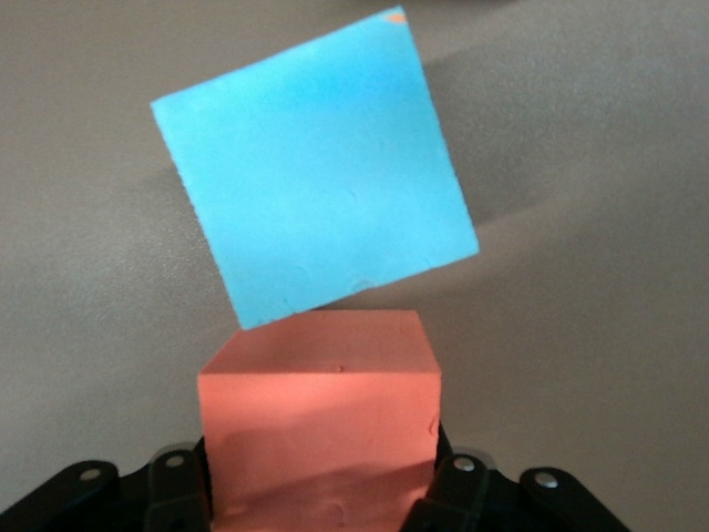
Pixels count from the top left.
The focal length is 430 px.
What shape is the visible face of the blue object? Roughly square
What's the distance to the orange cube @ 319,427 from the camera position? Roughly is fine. 11 centimeters
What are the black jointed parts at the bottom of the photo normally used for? They are used to grip and hold objects.
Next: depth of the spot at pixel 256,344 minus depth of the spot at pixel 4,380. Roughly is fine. -5 centimeters
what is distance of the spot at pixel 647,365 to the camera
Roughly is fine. 17 centimeters
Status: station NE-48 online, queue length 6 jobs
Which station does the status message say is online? The station that is online is NE-48.
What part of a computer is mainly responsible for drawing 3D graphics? The graphics card (GPU)
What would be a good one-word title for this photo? Blocks
